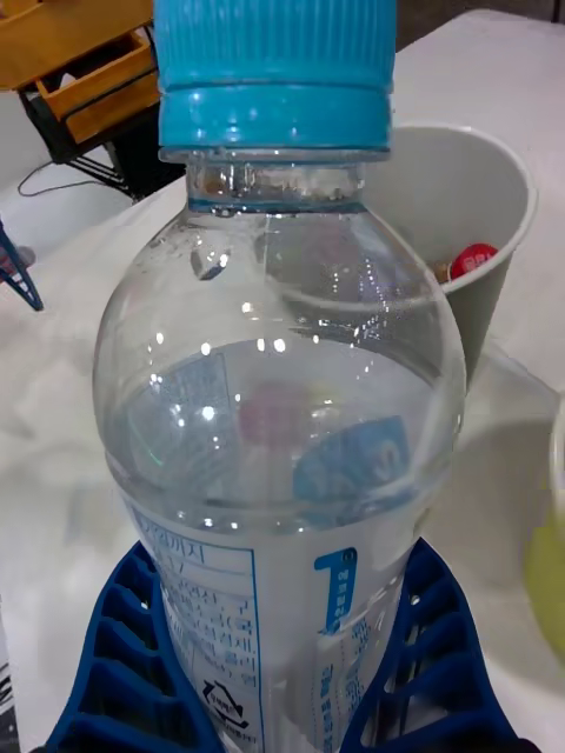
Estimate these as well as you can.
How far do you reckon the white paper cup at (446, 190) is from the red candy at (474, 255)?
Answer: Just about 3.9 in.
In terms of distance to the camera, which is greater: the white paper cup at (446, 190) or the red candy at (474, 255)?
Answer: The white paper cup is deeper.
